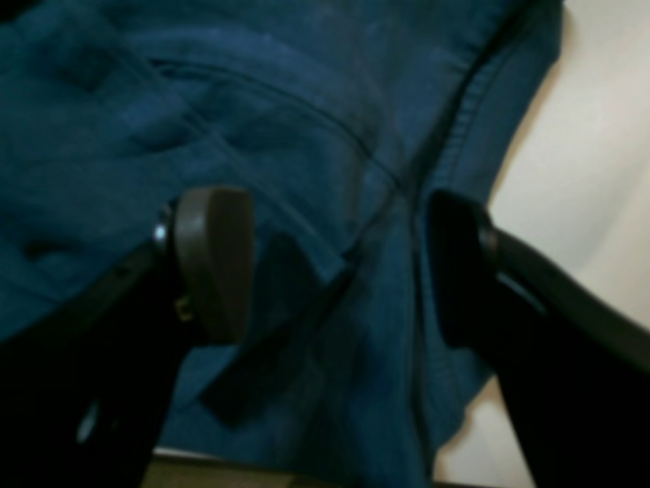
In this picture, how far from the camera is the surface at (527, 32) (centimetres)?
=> Around 12.7 cm
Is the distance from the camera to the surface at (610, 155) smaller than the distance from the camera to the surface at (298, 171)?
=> Nope
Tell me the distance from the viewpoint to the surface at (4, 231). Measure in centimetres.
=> Around 11.7 cm
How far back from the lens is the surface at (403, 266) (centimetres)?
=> Around 12.6 cm
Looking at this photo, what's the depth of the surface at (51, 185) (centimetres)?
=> Around 11.1 cm
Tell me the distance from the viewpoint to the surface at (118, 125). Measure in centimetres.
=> Around 11.5 cm
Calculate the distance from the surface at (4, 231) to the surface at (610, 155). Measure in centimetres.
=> Around 23.2 cm
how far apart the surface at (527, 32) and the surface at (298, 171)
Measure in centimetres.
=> Around 9.6 cm
